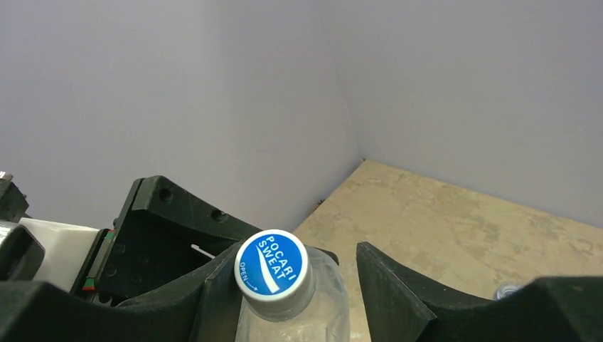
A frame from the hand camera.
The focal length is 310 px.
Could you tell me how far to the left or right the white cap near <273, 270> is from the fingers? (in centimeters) Probably 1.1 centimeters left.
